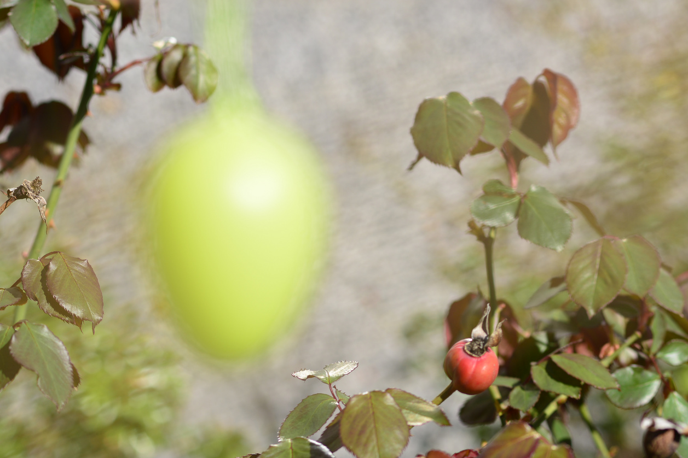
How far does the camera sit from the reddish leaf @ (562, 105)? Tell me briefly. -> It's about 46.1 cm away.
